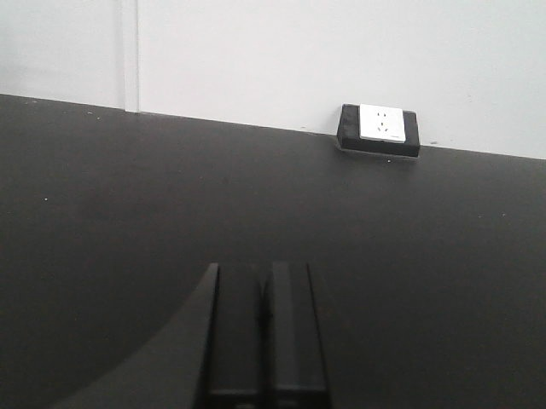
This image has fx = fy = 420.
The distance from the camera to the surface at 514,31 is 0.77 meters.
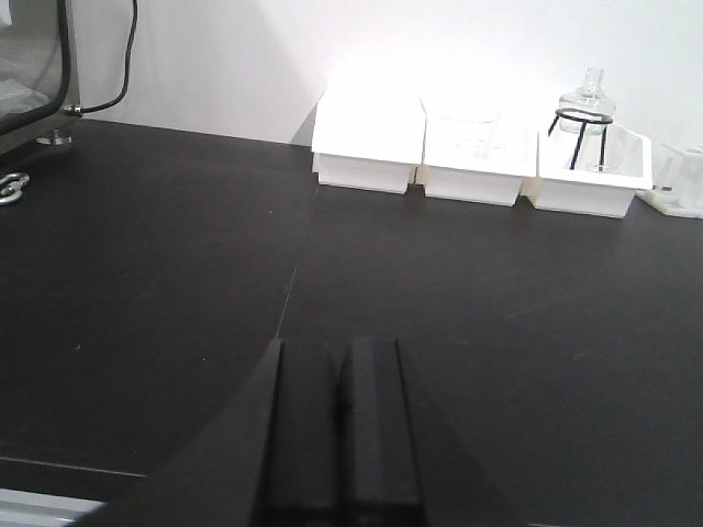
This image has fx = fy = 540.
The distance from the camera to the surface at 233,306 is 0.47 meters.
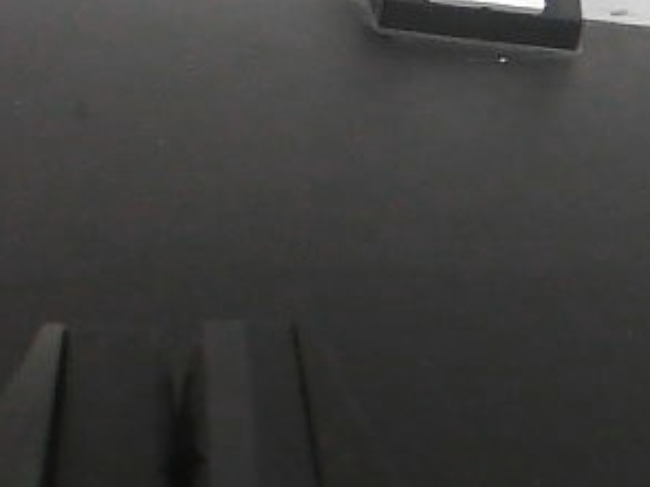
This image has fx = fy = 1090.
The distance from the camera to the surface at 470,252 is 0.52 meters.
